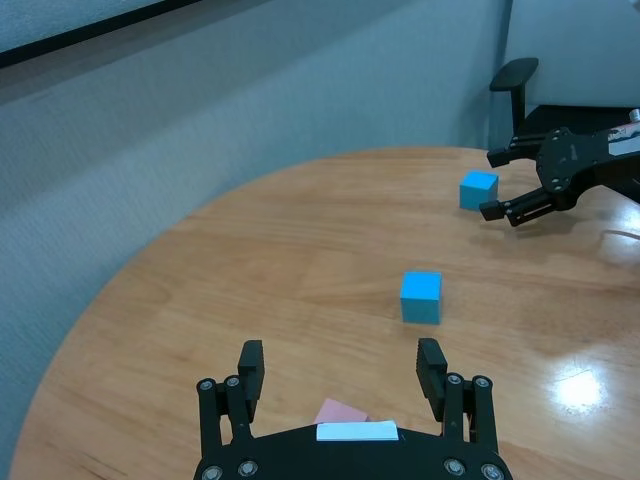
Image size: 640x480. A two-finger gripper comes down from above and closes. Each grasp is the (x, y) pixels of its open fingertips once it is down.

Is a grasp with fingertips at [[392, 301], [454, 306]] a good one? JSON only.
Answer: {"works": true}

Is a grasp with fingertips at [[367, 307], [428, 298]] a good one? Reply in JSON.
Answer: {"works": false, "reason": "finger_hits_object"}

